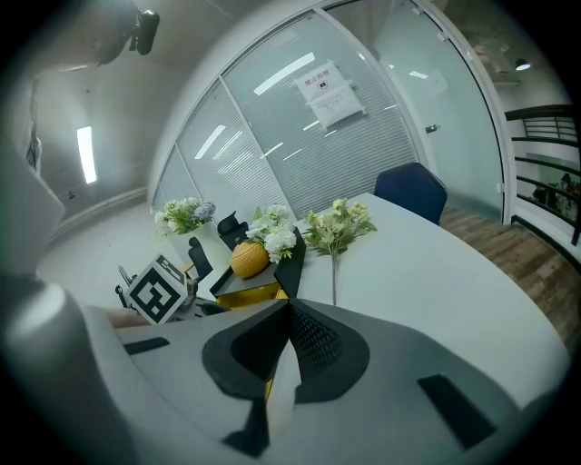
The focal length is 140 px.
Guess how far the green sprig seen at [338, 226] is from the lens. ~34.6 cm.
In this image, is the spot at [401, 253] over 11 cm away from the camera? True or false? True.
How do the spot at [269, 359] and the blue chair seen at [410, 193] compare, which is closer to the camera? The spot at [269, 359].
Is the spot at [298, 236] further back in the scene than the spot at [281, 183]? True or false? False.
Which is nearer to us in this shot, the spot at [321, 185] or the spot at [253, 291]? The spot at [253, 291].
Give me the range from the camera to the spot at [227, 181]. ~135.6 cm.
